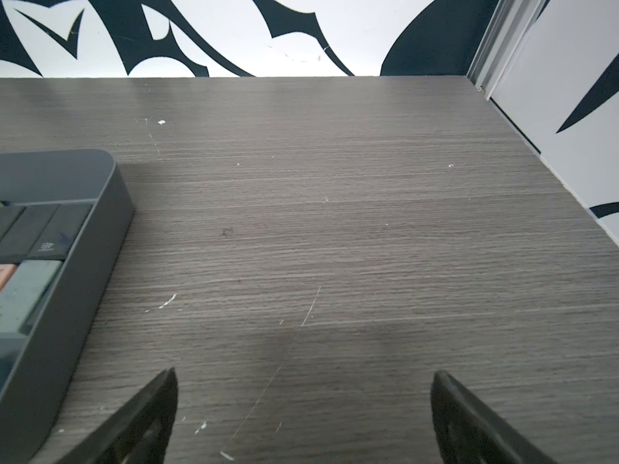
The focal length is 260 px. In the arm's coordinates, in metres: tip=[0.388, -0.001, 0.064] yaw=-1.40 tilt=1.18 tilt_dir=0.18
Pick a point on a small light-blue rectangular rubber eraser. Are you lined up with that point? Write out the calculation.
Small light-blue rectangular rubber eraser: at (13, 305)
Where the gripper would land if lowered vertically: (312, 410)
Error right in the image: about -0.180 m
Error up in the image: about 0.045 m
Image right, in the arm's axes = (cos(yaw), sin(yaw)) = (cos(-1.40), sin(-1.40)) = (0.170, -0.985)
Image up, in the arm's axes = (-sin(yaw), cos(yaw)) = (0.985, 0.170)
Move = error right * image right + error up * image up = -0.180 * (0.170, -0.985) + 0.045 * (0.985, 0.170) = (0.014, 0.185) m
New position = tip + move = (0.388, -0.001) + (0.014, 0.185) = (0.402, 0.184) m
Length of the move = sqrt(0.014^2 + 0.185^2) = 0.186 m
Lined up (within 0.02 m)? 0.186 >= 0.02, so no
